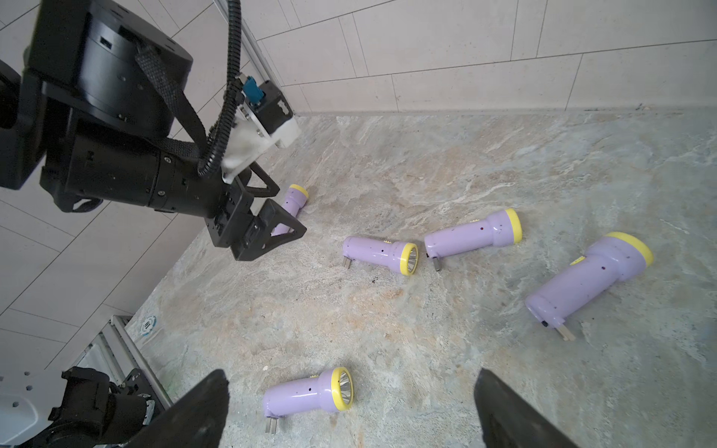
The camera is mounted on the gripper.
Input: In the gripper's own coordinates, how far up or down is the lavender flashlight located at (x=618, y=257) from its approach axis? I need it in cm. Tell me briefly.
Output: You'd move 4.9 cm down.
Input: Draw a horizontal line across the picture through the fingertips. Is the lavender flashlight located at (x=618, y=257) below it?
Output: No.
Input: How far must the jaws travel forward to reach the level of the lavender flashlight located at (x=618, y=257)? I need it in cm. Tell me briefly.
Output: Roughly 17.1 cm.
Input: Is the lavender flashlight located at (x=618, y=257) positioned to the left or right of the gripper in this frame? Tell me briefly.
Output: Right, that's it.
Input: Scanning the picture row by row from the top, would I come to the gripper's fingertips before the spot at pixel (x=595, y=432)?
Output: Yes.
